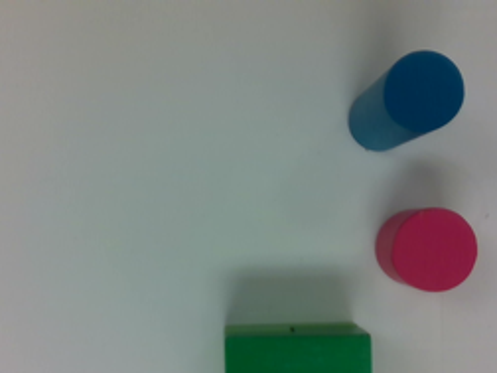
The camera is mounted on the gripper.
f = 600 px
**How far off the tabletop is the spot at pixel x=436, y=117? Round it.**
about 2 inches

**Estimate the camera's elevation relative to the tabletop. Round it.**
about 11 inches

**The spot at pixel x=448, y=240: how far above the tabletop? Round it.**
about 1 inch

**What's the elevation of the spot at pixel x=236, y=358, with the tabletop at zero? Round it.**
about 1 inch

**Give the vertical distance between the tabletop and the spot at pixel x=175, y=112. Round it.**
about 0 inches

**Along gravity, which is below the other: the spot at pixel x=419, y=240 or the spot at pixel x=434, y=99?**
the spot at pixel x=419, y=240

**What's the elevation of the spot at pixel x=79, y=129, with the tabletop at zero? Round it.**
about 0 inches

